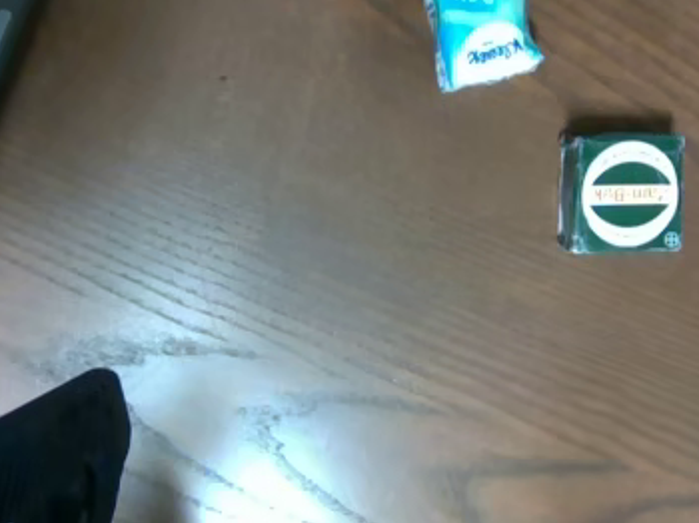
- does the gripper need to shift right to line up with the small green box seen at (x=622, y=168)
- Yes
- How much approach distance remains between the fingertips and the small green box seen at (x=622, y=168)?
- About 24.0 centimeters
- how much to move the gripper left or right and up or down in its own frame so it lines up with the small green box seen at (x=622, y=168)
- 10.0 centimeters to the right, then 7.3 centimeters down
